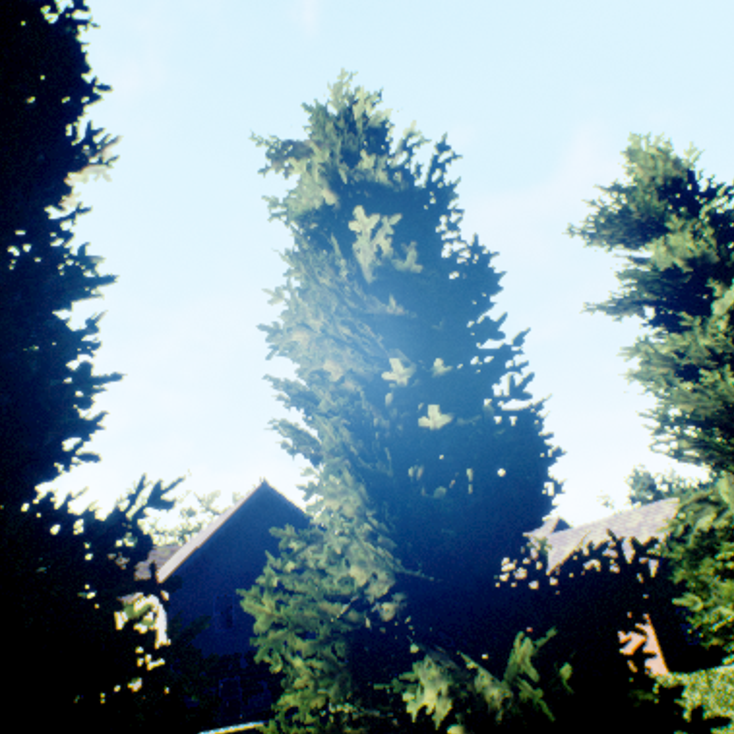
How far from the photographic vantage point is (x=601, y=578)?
7.50 meters

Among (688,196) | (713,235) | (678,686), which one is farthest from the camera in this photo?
(688,196)

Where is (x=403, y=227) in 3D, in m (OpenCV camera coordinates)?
(0.55, -2.20, 9.72)

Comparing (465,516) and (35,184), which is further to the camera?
(465,516)

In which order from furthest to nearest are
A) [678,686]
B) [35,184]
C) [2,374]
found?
[678,686], [35,184], [2,374]

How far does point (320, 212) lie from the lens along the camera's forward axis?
9.86 m

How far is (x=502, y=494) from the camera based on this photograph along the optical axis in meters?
7.88

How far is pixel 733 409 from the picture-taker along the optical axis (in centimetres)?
1347

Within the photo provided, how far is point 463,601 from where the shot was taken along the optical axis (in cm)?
796

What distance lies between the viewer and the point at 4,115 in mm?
5520

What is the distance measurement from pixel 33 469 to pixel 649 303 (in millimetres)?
14739

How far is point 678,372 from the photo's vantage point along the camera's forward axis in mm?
14661

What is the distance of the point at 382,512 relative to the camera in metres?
7.67

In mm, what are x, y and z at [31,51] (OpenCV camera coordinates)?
(-3063, -2886, 5327)

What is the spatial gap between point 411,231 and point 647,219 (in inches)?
349

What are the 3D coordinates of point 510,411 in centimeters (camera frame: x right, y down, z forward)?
(183, 57, 826)

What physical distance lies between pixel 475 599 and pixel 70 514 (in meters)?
5.25

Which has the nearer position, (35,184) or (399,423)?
(35,184)

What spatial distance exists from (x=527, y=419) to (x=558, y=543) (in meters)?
34.2

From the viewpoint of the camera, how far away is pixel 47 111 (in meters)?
5.59

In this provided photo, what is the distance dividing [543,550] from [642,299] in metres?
8.11

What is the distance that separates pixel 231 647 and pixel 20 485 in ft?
88.5

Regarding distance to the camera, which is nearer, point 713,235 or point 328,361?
point 328,361
